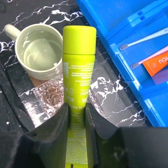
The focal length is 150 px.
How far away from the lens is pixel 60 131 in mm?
85

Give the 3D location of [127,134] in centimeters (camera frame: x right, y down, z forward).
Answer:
(1.2, 1.4, 4.1)

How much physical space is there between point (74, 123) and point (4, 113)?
29.4cm

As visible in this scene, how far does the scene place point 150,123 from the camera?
0.420 m

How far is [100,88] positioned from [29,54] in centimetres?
19.4

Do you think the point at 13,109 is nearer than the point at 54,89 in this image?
No

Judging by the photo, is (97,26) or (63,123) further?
(97,26)

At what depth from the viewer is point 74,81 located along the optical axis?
12.6 centimetres

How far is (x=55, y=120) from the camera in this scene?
0.099 meters

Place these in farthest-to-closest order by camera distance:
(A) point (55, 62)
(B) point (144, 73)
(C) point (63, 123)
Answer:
(B) point (144, 73)
(A) point (55, 62)
(C) point (63, 123)

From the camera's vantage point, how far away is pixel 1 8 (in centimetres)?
37.7

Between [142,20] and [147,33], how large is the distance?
0.136 metres

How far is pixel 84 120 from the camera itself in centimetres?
13.8

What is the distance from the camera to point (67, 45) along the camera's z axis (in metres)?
0.121

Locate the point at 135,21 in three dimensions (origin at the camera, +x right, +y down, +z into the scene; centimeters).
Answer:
(10.5, -12.7, 31.2)

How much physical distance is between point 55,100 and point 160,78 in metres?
0.259

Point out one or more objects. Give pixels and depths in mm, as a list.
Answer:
- green tube (78,63): 121 mm

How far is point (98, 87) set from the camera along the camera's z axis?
1.323 feet
